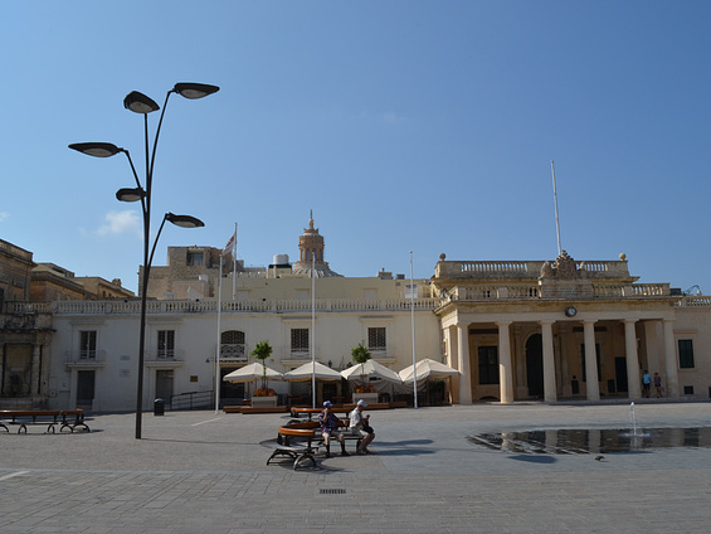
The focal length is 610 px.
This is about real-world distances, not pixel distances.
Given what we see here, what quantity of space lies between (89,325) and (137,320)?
9.00ft

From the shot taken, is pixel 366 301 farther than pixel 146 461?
Yes

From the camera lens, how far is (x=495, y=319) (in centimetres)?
3164

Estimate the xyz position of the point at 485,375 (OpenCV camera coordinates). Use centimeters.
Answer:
(765, 643, 3575)

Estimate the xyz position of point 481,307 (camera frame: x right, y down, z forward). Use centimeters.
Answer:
(655, 214, 3157)

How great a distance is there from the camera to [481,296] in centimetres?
3206

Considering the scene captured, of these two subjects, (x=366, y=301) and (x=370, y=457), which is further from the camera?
(x=366, y=301)

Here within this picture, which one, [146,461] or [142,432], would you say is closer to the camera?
[146,461]

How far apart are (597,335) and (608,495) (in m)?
29.5

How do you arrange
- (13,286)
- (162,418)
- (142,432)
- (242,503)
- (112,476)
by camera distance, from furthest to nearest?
1. (13,286)
2. (162,418)
3. (142,432)
4. (112,476)
5. (242,503)

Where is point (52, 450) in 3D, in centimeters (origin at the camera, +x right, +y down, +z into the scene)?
(-742, 449, 1517)

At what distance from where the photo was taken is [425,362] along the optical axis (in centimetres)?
3167

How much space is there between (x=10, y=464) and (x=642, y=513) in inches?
470

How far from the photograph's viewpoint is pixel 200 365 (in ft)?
117

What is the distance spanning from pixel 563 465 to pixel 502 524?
4.76 metres

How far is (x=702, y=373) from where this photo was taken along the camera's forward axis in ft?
116

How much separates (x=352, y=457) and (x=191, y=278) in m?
46.3

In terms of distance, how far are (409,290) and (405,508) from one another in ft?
98.3

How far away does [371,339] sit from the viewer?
36.5 metres

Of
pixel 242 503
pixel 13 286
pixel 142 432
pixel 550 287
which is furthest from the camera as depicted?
pixel 13 286

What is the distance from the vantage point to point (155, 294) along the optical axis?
56.5 metres

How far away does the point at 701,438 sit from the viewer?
15502mm

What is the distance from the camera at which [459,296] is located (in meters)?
31.5
